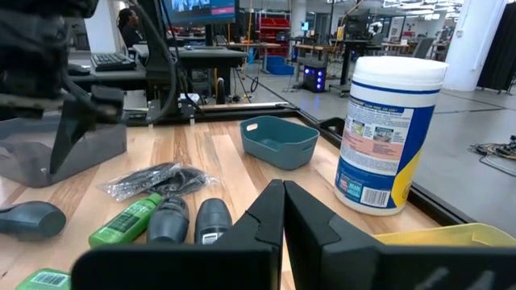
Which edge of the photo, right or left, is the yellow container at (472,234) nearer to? Right
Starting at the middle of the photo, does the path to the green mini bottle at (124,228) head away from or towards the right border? Away from
